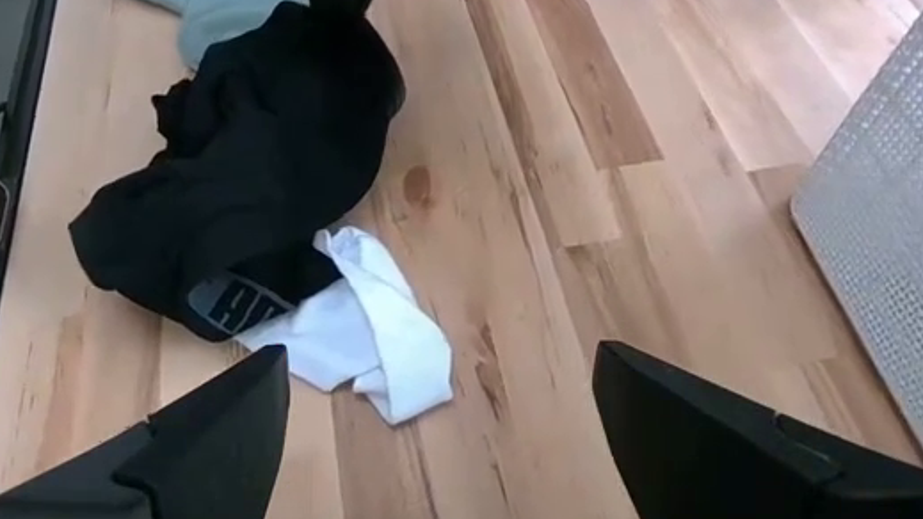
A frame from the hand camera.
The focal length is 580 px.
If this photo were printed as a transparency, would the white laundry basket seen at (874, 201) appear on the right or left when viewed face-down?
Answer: Left
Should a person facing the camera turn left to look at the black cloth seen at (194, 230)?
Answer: No
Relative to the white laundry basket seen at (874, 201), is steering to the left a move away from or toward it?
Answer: Away from
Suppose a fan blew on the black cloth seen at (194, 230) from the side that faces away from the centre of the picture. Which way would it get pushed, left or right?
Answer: Right
